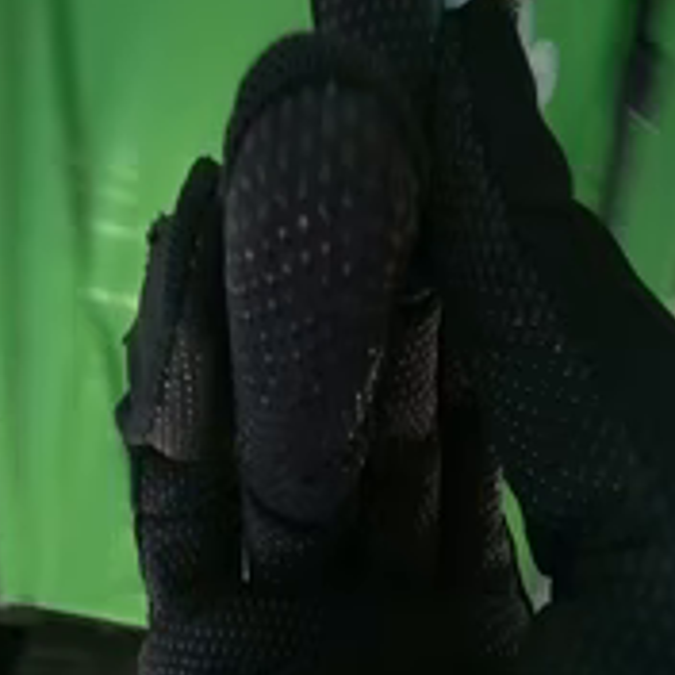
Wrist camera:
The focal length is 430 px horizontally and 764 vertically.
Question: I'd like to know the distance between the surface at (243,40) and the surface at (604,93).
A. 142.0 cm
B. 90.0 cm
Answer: B

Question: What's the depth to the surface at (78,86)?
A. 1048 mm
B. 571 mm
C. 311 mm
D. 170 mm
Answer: A

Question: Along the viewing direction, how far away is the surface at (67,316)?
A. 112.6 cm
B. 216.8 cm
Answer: A

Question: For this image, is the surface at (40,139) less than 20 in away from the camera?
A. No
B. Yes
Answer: A

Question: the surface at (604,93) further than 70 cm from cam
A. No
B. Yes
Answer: A

